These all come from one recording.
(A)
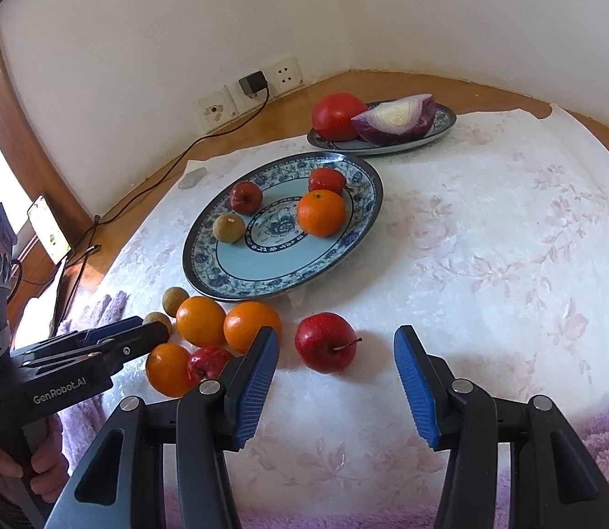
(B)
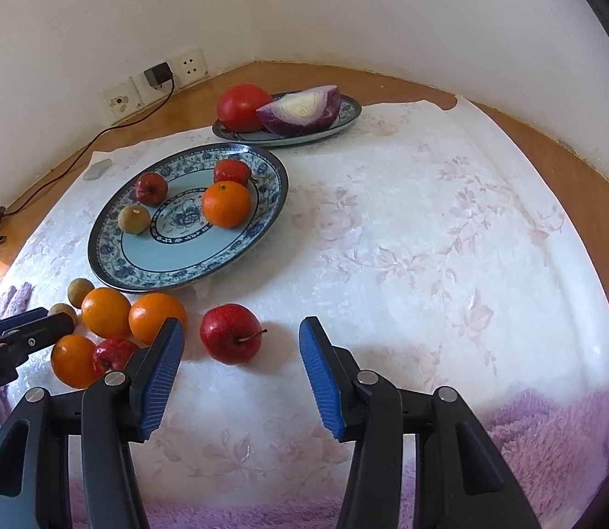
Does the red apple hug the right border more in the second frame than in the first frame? no
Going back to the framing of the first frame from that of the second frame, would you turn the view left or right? left
